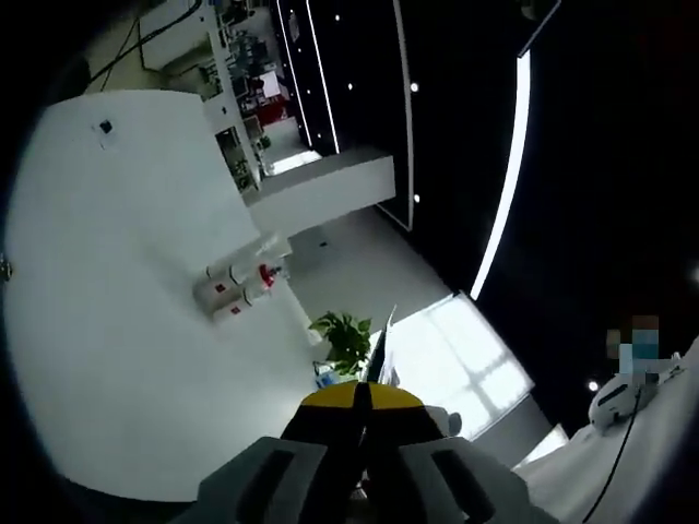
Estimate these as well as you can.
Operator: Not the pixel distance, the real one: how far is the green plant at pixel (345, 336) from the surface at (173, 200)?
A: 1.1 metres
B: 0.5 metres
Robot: A
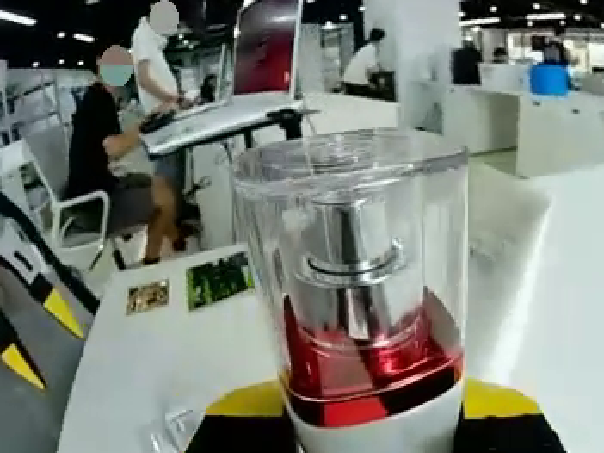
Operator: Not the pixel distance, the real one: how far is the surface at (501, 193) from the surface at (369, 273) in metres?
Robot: 0.1 metres
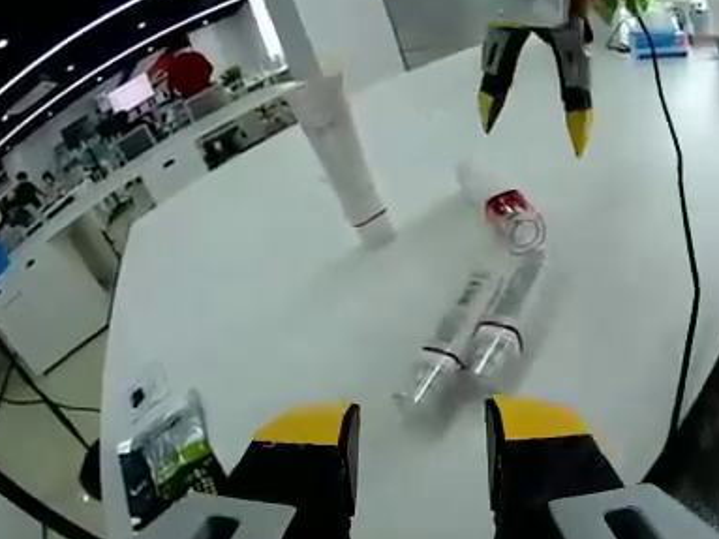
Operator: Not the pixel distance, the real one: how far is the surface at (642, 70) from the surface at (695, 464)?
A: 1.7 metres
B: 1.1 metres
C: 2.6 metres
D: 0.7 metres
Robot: D
